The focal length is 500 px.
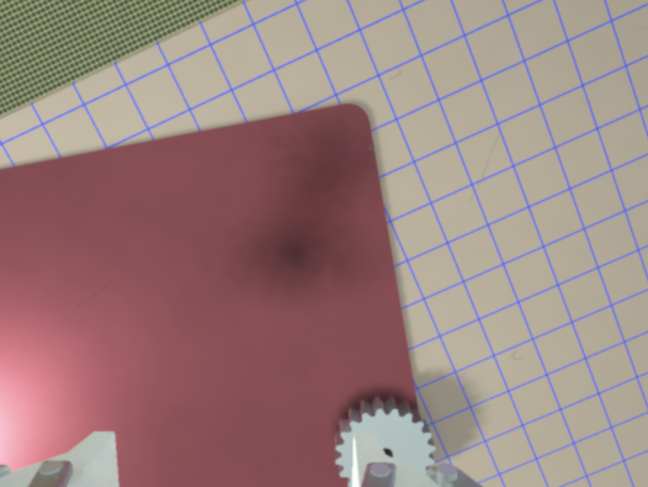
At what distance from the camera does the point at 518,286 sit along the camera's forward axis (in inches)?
9.80

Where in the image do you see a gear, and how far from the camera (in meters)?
[389,432], 0.246 meters

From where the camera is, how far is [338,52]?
0.232 m

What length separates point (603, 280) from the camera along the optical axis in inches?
9.78

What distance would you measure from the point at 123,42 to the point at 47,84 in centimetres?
17.7

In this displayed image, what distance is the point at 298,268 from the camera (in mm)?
246

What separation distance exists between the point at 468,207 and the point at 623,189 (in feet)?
0.252

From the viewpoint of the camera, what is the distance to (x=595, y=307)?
9.87 inches

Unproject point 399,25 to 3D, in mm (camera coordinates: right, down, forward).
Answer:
(35, -99, 230)

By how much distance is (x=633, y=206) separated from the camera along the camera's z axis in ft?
0.795

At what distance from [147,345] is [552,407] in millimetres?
213

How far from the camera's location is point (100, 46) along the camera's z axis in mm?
1018

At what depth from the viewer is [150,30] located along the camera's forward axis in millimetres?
1013

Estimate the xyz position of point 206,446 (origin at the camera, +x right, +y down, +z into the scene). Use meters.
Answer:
(-0.061, 0.106, 0.262)

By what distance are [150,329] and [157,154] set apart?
8.6 centimetres
